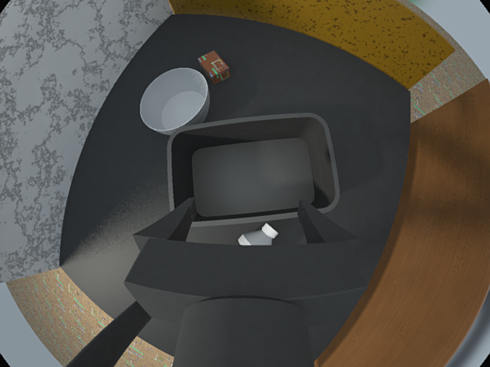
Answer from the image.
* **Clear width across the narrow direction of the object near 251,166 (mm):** 147
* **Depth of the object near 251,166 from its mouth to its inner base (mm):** 105
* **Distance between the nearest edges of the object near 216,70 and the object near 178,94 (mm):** 29
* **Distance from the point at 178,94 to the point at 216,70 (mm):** 114
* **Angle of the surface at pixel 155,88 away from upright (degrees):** 7
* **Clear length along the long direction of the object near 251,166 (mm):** 251
